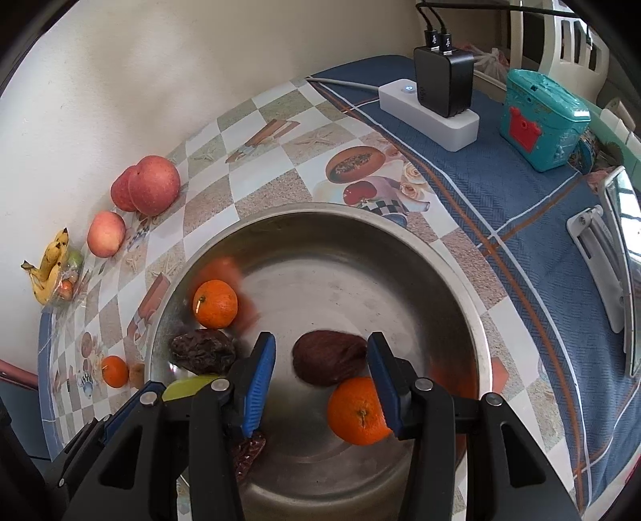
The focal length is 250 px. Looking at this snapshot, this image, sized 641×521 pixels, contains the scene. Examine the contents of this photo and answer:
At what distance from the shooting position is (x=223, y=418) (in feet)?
0.205

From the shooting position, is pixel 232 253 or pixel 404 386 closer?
pixel 404 386

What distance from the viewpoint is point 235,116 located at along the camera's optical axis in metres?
0.294

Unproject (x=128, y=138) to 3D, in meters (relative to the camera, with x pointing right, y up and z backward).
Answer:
(-0.326, 0.234, -0.275)

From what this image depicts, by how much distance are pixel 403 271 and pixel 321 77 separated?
35.2 centimetres

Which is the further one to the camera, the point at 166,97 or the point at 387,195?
the point at 166,97

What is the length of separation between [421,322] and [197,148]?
36.7cm

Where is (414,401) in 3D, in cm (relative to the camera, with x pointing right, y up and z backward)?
(3.2, -4.2, -7.1)

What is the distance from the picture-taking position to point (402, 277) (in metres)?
0.139

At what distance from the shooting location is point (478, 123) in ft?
0.531

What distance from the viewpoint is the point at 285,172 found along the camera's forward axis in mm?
205

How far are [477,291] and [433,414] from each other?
105 millimetres

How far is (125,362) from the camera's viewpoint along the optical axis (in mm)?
196

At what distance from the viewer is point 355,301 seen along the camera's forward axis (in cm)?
15.5

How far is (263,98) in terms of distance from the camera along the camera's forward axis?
28.8 centimetres

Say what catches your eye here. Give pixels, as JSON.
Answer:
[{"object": "steel bowl", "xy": [460, 280]}, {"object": "tangerine", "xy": [115, 371]}, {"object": "bag", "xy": [67, 288]}]

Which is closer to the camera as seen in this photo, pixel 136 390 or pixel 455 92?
pixel 455 92

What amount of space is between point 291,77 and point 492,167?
34.4 centimetres
